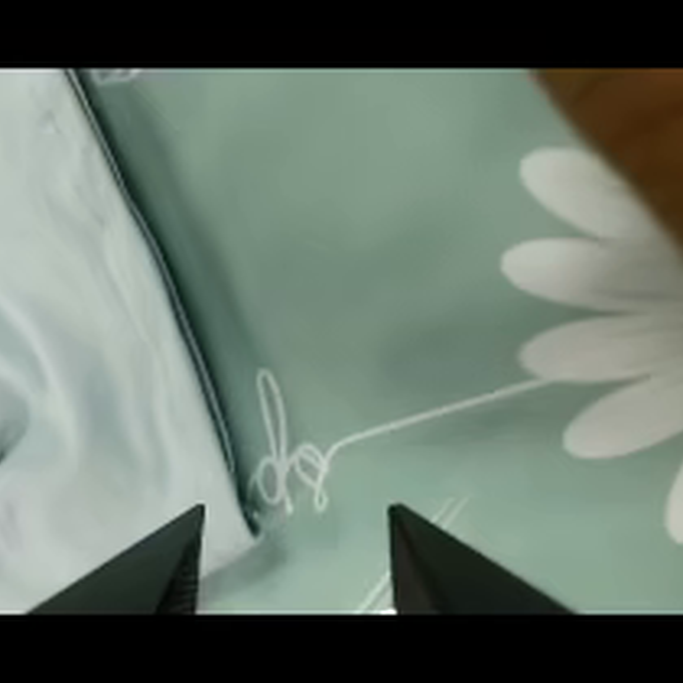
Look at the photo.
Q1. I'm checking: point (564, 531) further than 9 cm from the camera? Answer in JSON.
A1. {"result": true}

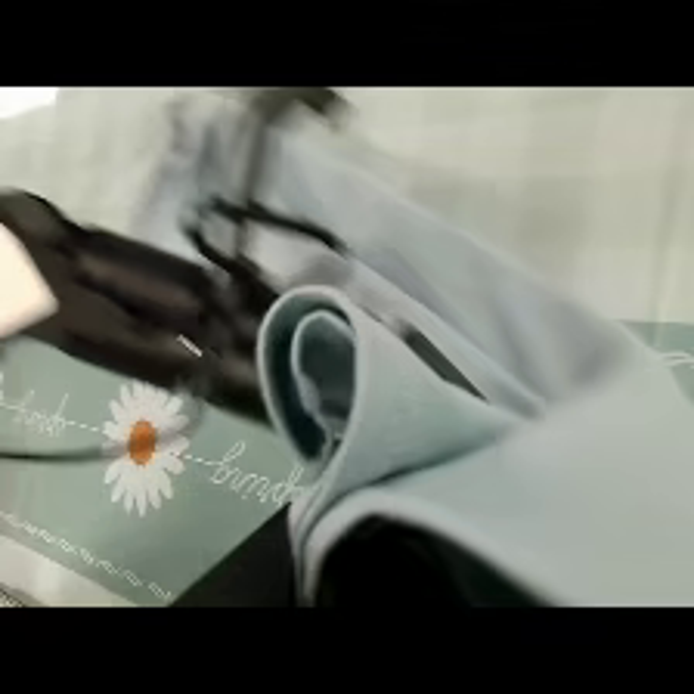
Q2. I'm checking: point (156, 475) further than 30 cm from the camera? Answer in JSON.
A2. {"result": true}

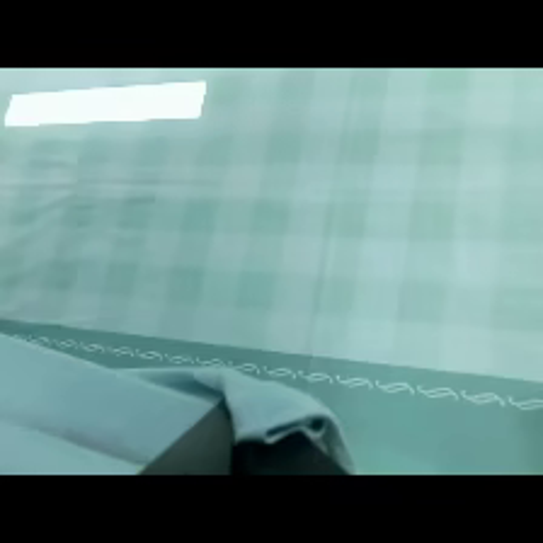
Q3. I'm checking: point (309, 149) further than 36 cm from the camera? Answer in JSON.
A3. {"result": true}

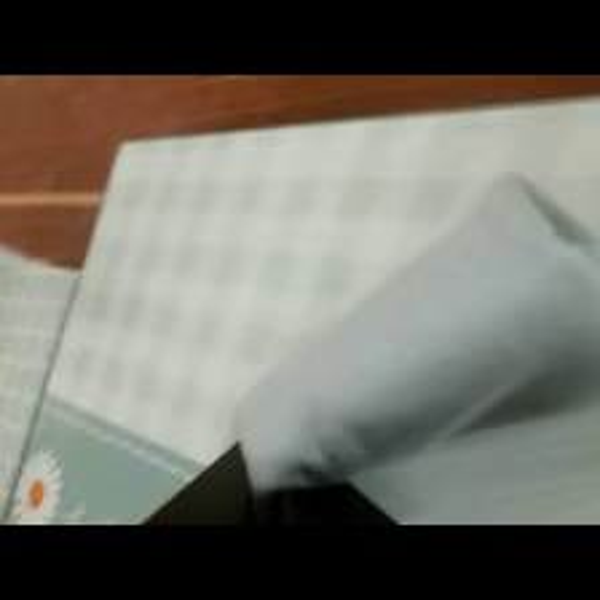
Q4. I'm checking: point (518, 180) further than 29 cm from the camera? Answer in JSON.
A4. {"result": true}

